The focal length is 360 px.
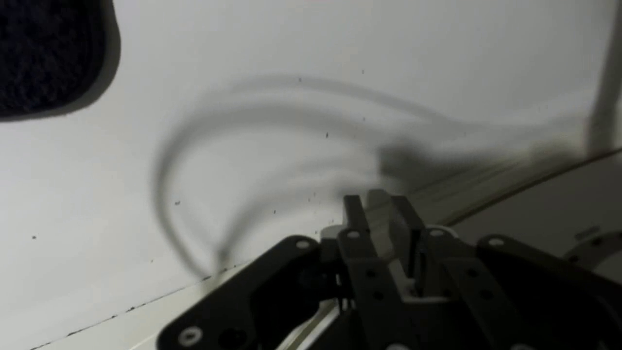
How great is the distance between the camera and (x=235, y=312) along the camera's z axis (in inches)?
3.54

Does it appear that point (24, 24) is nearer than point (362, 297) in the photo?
No

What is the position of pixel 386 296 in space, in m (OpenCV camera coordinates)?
(0.018, 0.030, 0.089)

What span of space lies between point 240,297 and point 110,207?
0.12 metres

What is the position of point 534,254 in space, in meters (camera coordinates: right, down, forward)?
(0.071, 0.025, 0.114)

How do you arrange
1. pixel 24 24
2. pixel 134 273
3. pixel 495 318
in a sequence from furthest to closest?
pixel 134 273 → pixel 24 24 → pixel 495 318

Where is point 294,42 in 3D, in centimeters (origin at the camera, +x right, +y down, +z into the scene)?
(-0.9, -6.4, 17.0)

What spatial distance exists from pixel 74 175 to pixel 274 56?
111 millimetres

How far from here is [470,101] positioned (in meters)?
0.21

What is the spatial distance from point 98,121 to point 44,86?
0.079ft

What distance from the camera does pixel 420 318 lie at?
0.09 m

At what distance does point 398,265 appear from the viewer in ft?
0.64

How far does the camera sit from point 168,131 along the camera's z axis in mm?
172

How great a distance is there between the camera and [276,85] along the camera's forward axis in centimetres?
17.6

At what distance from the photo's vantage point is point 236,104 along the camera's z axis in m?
0.17

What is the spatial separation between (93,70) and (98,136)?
1.23 inches

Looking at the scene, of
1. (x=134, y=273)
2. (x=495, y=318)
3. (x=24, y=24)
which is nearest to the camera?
(x=495, y=318)

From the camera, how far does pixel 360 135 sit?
0.649 feet

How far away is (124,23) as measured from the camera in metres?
0.15

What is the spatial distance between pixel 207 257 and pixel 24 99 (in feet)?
0.37

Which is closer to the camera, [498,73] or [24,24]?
[24,24]

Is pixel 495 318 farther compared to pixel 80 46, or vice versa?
pixel 80 46

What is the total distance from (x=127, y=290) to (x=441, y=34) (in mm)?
221
